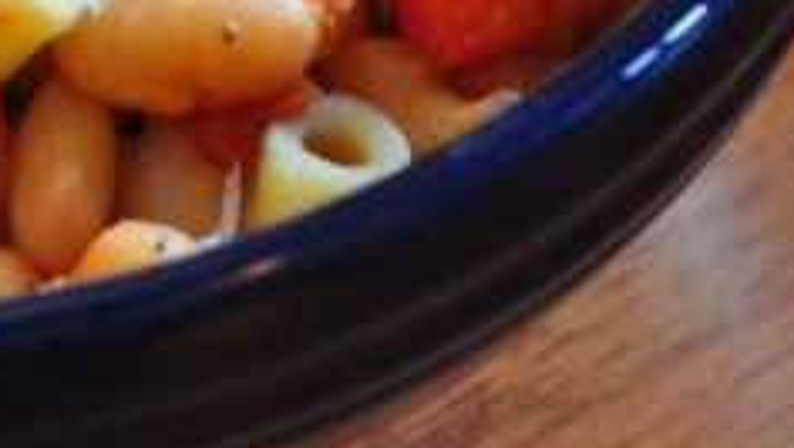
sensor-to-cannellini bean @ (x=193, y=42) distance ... 0.239 m
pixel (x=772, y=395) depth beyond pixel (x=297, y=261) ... 0.045 m
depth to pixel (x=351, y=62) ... 0.249 m
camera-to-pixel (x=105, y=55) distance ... 0.241 m
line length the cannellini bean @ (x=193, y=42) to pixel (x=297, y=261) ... 0.027 m
